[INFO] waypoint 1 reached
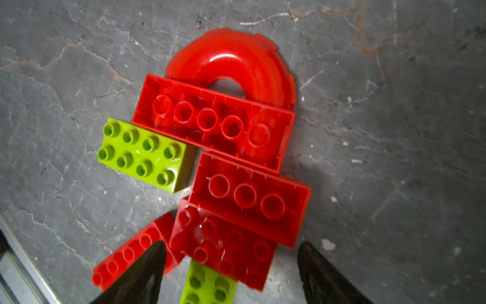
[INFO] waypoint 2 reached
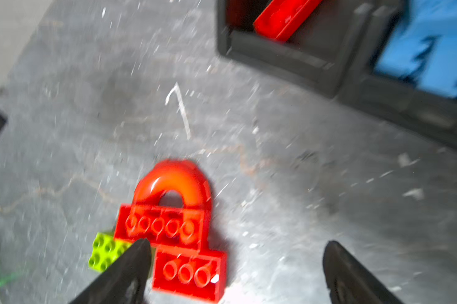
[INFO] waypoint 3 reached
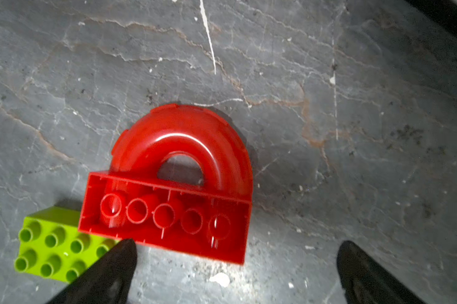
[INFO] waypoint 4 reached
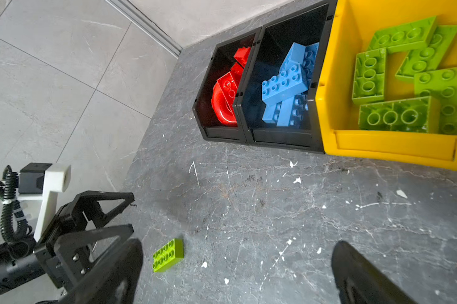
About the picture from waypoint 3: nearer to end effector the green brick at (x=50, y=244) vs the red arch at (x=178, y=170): The red arch.
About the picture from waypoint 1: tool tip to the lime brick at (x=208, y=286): 3.1 cm.
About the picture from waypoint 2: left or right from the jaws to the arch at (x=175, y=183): Left.
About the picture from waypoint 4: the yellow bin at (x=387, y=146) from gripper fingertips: 17.9 cm.
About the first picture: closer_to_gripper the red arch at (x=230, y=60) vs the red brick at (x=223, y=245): The red brick.
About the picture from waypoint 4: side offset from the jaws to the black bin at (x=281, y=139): Right by 6.3 cm.
